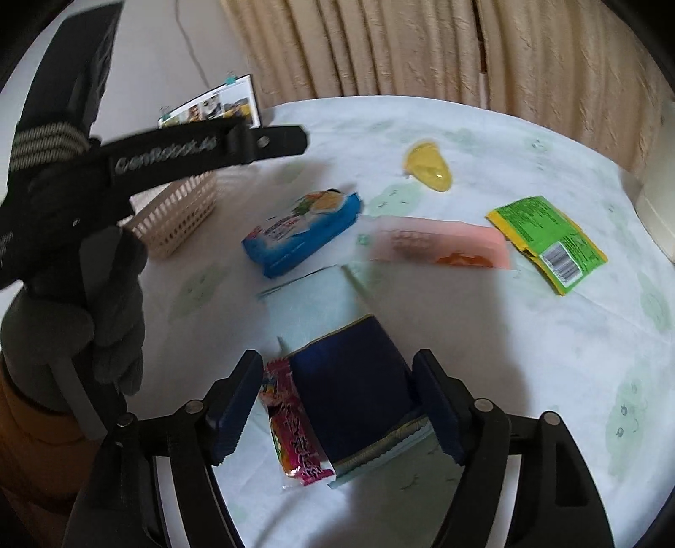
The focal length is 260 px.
Q: How far is the dark blue packet at 355,380 from where the picture was taken (centimeters)? No need to be exact. Digits only.
A: 11
Q: So how far away from us is the pink packet at 291,434 in this picture (centimeters)? No need to be exact. Digits only.
A: 10
Q: What's the camera's distance to point 376,103 (centimeters)? No need to be exact. Digits only.
A: 36
Q: Point 495,138 — depth (centimeters)? No need to be exact. Digits only.
A: 26
Q: Any idea how far the dark blue packet at 355,380 is from the pink packet at 291,434 (centimeters)? No need to be exact. Digits only.
A: 4
Q: Need the closer of point 207,283 and point 252,398 to the camera.
A: point 252,398
